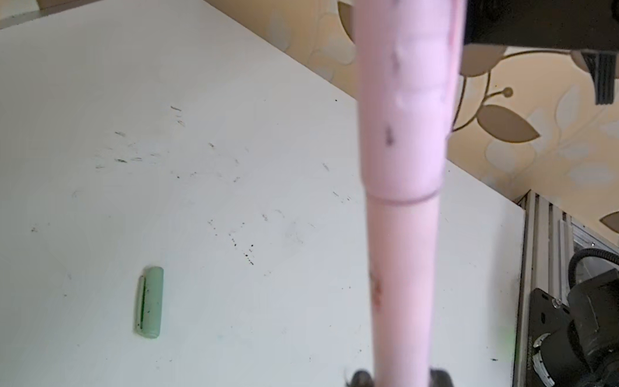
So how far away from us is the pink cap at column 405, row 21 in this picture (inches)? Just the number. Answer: 1.8
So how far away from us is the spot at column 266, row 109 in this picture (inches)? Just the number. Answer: 22.6
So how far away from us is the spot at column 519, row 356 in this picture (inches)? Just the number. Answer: 16.9
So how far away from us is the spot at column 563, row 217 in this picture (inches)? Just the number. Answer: 24.4
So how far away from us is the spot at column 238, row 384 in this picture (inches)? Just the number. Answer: 14.1
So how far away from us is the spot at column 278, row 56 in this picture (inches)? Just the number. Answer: 26.0
